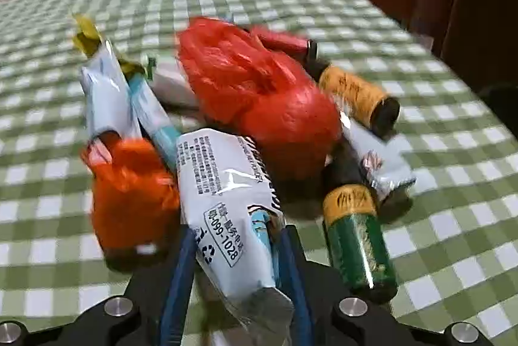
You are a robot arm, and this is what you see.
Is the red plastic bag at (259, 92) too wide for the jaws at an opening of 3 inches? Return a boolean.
false
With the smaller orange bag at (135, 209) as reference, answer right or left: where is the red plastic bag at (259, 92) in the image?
right
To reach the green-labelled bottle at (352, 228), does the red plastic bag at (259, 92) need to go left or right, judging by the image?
right
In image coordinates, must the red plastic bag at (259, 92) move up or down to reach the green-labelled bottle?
down
